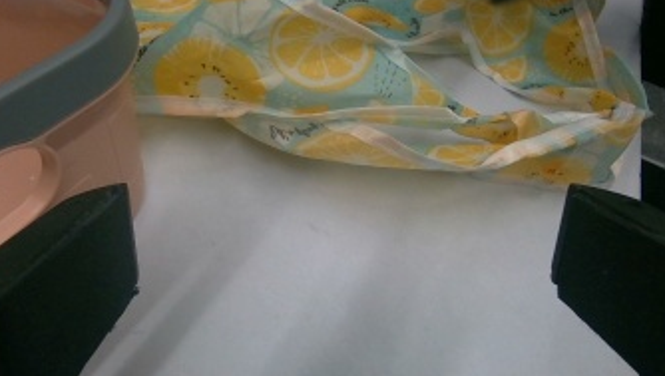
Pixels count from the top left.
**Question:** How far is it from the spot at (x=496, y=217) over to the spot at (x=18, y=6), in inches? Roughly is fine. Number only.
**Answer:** 9

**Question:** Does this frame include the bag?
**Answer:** Yep

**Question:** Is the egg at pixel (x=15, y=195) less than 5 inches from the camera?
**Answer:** Not in frame

